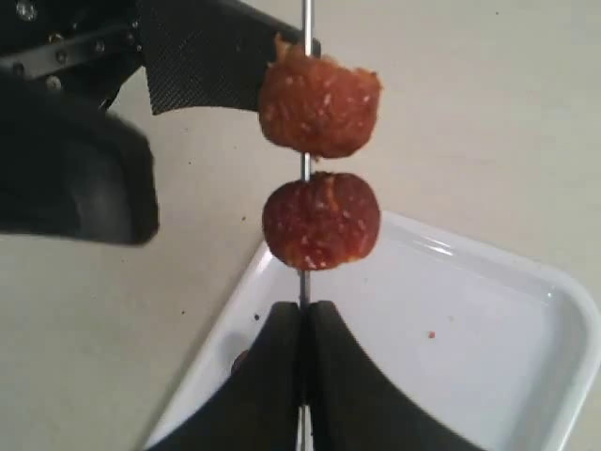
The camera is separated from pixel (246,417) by 6.9 centimetres.
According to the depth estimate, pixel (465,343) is 22.2 centimetres from the camera.
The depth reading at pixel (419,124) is 29.4 centimetres.
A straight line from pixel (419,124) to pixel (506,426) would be 17.4 centimetres long.
